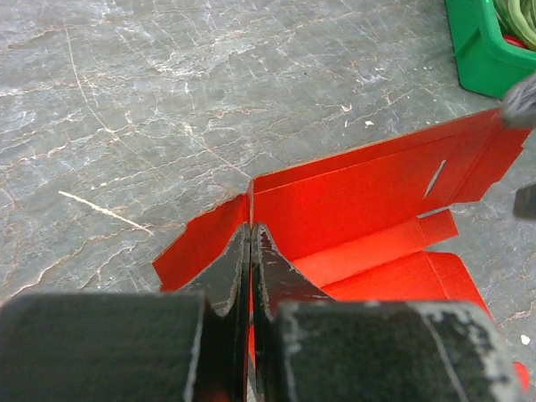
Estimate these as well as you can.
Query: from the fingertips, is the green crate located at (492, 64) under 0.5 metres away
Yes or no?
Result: yes
